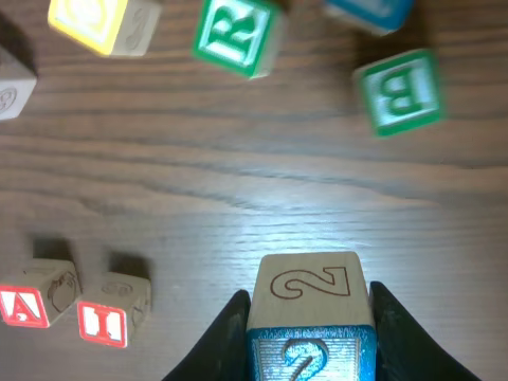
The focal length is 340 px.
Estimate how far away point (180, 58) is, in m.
0.176
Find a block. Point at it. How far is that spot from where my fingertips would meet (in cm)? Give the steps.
Where the fingertips would meet: pixel (299, 315), depth ≈ 9.5 cm
Block: pixel (311, 337), depth ≈ 7.6 cm
Ahead = object depth − fingertip depth = 7.6 − 9.5 = -1.9 cm
Right of the fingertips ≈ 0.3 cm
Down from the fingertips ≈ -0.2 cm
Distance = √(ahead² + right² + down²) = √((-1.9)² + 0.3² + (-0.2)²) = 1.9 cm
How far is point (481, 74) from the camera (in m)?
0.165
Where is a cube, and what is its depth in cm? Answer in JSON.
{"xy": [109, 24], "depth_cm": 14.4}
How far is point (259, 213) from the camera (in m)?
0.202
